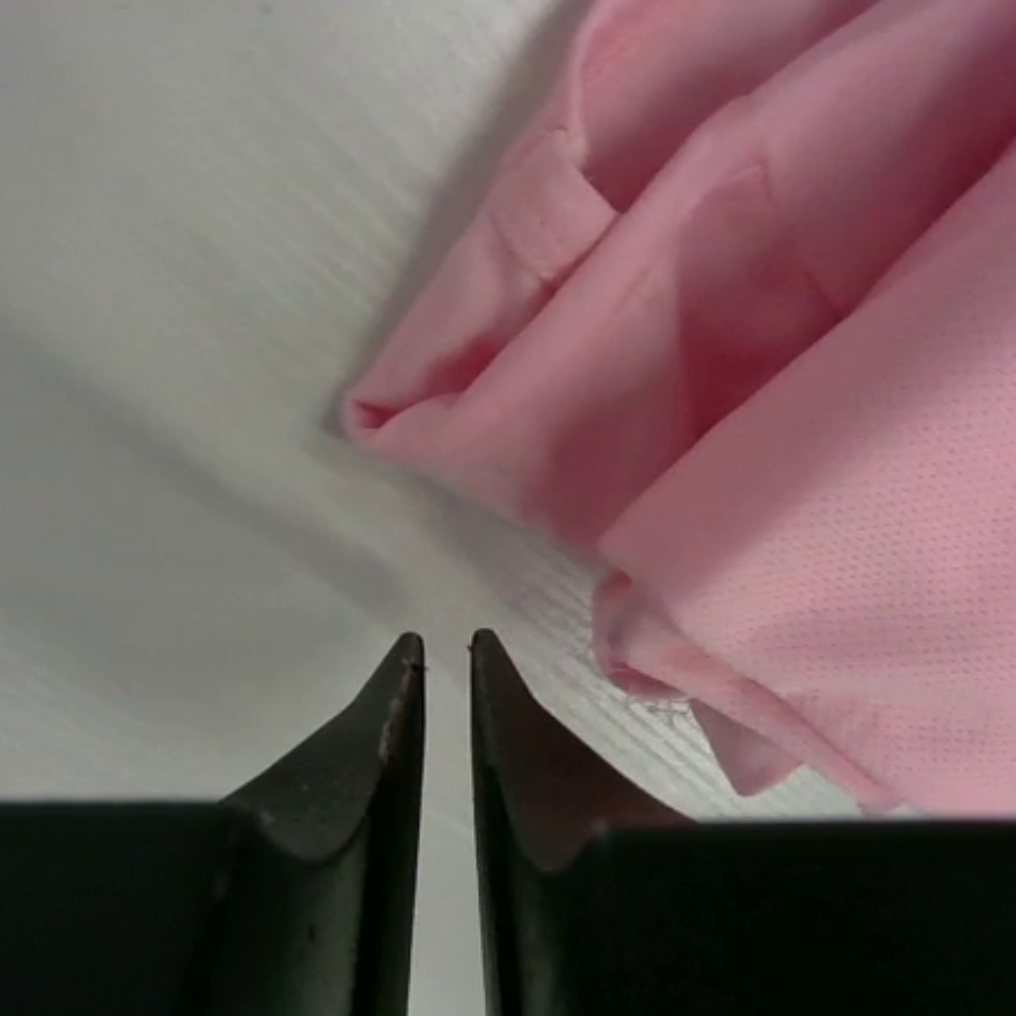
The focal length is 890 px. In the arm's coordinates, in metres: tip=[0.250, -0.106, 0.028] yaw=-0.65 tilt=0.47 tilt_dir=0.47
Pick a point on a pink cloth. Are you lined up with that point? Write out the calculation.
Pink cloth: pixel (788, 325)
Going straight down, the gripper lands at: (415, 586)
Offset right in the picture ≈ 0.057 m
Offset up in the picture ≈ 0.051 m
Picture right, in the arm's axes = (cos(yaw), sin(yaw)) = (cos(-0.65), sin(-0.65)) = (0.796, -0.605)
Picture up, in the arm's axes = (-sin(yaw), cos(yaw)) = (0.605, 0.796)
Move = offset right × picture right + offset up × picture up = 0.057 × (0.796, -0.605) + 0.051 × (0.605, 0.796) = (0.076, 0.006) m
Goal = tip + move = (0.250, -0.106) + (0.076, 0.006) = (0.326, -0.100) m
Length of the move = √(0.076² + 0.006²) = 0.076 m
Lined up (within 0.02 m)? 0.076 ≥ 0.02, so no
